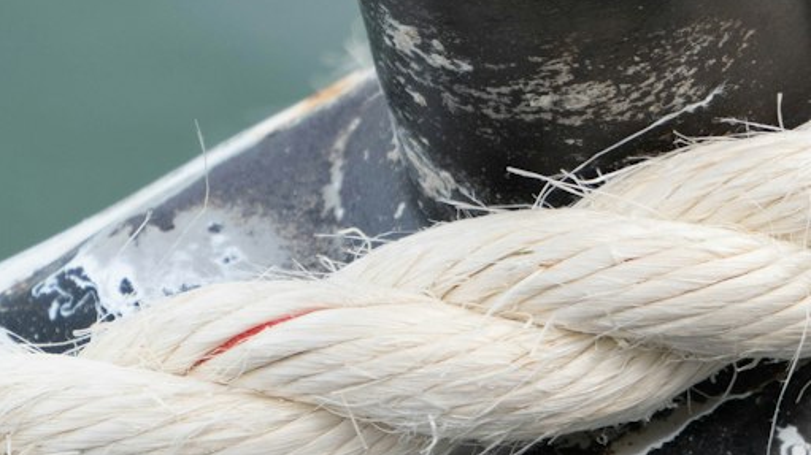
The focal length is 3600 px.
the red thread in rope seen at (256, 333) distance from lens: 44.4 cm
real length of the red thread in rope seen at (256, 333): 1.8 cm
